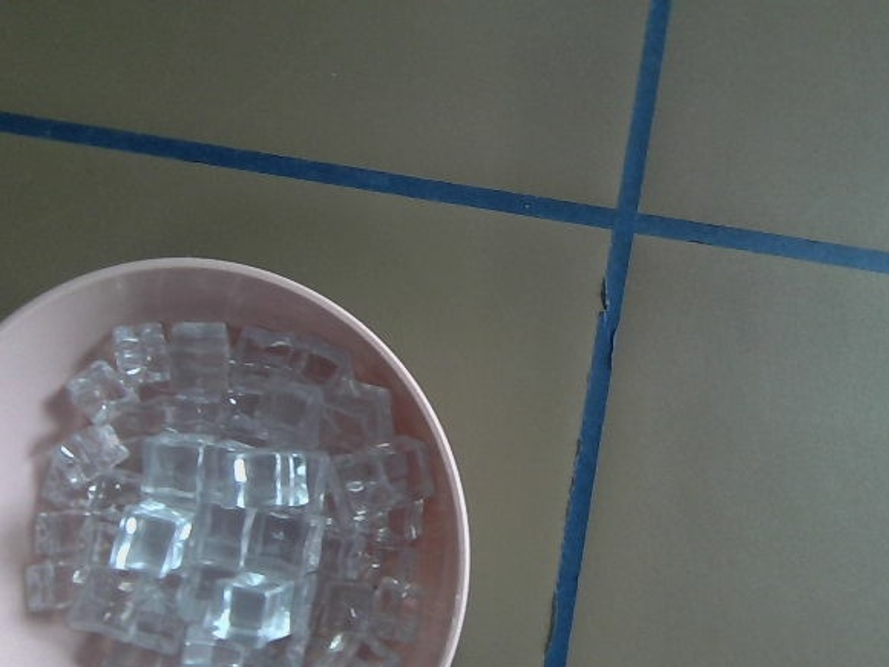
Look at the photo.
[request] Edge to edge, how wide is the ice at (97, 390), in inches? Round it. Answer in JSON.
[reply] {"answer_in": 1}
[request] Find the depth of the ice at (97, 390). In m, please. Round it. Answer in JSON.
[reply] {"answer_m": 0.29}
